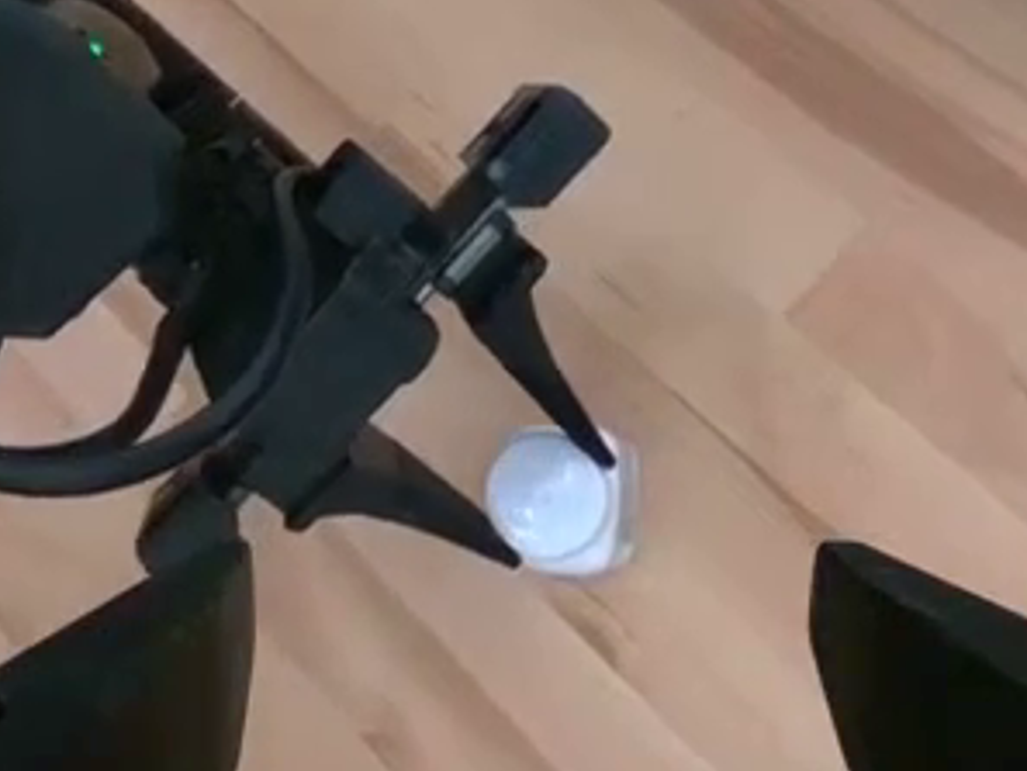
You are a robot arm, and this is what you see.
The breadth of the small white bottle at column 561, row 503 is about 4.4 cm.
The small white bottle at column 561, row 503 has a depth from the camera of 35.0 cm.
